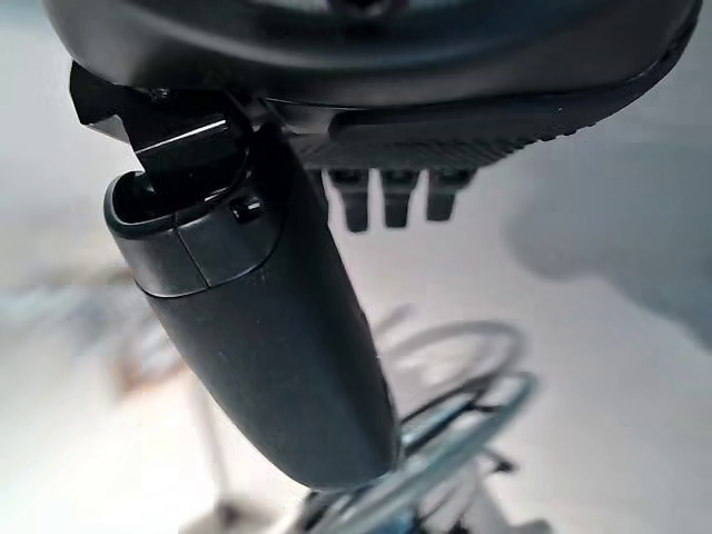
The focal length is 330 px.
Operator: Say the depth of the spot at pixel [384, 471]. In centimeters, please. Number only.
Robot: 10.1
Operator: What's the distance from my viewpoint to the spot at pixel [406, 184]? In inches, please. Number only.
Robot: 5.7
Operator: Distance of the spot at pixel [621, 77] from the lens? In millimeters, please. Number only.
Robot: 61
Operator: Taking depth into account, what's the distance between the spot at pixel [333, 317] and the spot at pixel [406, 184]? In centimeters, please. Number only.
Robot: 9.0
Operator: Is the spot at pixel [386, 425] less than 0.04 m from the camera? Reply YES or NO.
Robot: NO
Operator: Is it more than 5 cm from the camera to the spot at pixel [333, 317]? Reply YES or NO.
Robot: YES
